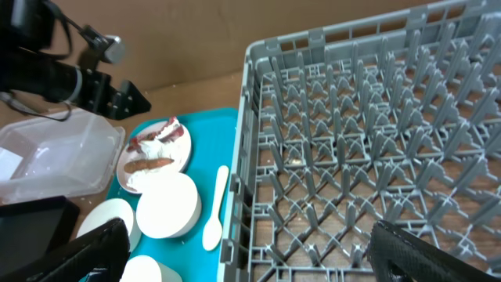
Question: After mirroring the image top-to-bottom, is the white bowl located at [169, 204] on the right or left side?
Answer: left

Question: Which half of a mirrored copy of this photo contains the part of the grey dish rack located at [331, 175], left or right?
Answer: left

